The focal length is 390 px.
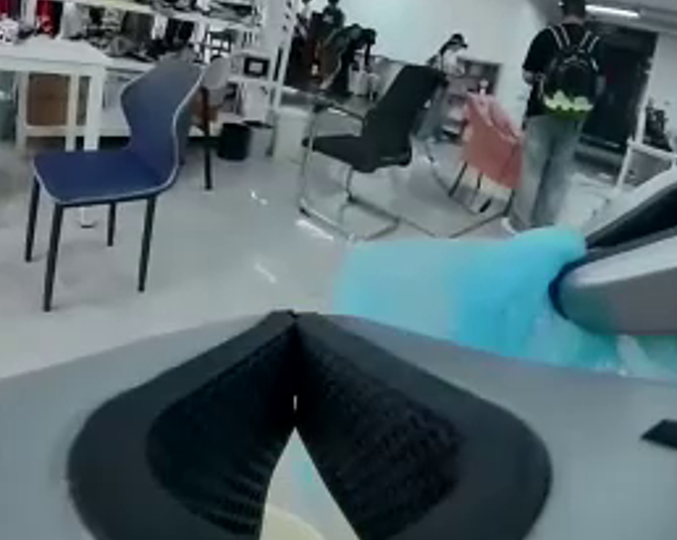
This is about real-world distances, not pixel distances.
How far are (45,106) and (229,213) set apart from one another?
133.5 centimetres

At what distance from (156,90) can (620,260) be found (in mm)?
1395

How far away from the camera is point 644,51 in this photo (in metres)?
4.397

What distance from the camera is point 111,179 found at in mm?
1144

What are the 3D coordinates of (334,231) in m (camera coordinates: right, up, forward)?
(-0.020, 0.208, 2.258)

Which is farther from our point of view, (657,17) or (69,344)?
(657,17)

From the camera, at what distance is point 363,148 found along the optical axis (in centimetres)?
201.4

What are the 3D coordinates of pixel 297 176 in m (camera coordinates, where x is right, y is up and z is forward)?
(-0.296, 0.673, 2.876)

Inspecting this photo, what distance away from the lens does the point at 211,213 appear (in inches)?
81.12

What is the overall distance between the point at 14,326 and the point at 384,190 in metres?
2.547

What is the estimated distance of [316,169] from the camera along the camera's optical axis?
309.5 cm

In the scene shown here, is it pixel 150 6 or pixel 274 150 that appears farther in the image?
pixel 274 150

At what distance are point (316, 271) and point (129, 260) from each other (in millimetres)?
813

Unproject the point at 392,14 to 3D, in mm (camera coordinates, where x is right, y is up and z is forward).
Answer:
(830, 3389, 4610)

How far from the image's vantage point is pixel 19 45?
1.117 metres

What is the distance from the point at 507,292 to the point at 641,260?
47 millimetres

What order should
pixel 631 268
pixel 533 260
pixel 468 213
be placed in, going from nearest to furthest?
pixel 631 268, pixel 533 260, pixel 468 213

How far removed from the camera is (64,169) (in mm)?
1105

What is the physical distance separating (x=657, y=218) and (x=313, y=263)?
178.8cm

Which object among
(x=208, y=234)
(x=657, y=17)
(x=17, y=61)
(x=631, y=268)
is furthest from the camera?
(x=657, y=17)

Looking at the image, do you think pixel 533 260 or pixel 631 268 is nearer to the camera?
pixel 631 268

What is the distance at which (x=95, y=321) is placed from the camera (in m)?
1.214

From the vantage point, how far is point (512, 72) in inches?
185.74
